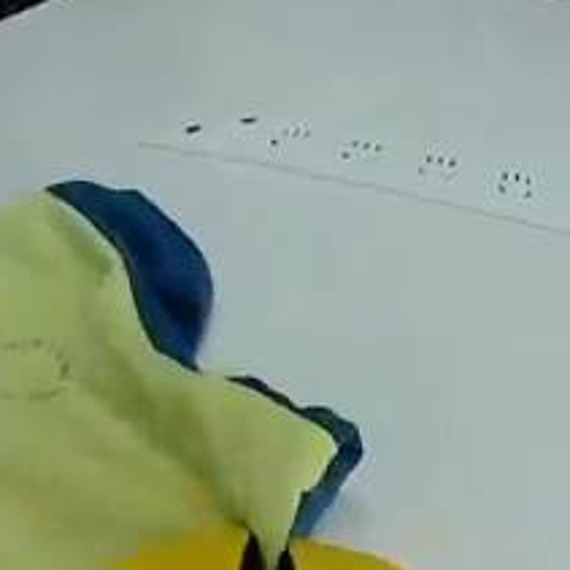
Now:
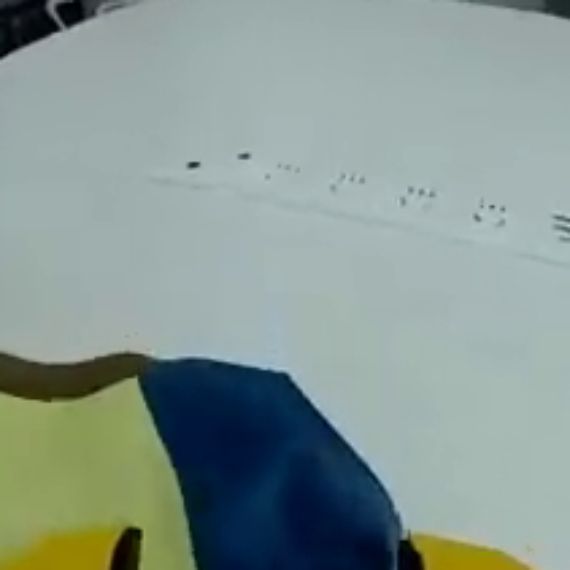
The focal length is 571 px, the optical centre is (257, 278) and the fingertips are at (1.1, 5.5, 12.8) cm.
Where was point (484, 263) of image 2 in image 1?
[503, 234]
